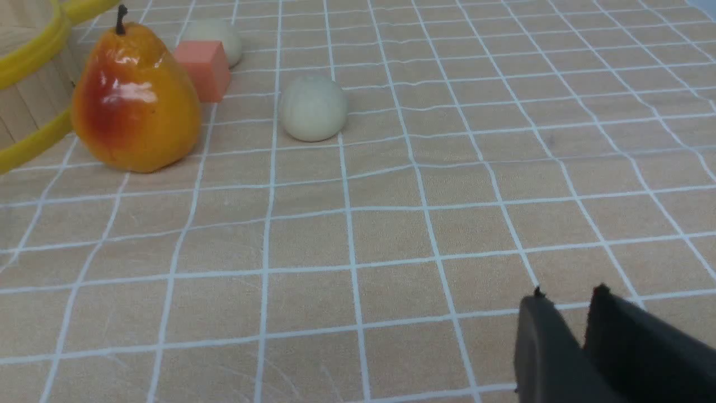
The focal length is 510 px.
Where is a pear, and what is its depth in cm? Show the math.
Location: (134, 100)
Edge pixels: (90, 152), (174, 56)
Size in the image = √((174 − 90)² + (152 − 56)²) = 128 px
Real size ≈ 8.2 cm
Distance = focal length × real size / size in the image = 510 × 8.2 / 128 = 32.7 cm
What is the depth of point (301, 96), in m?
0.358
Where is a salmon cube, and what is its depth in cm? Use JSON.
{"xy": [203, 69], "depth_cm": 39.2}
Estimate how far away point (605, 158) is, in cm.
34.3
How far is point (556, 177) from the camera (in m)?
0.332
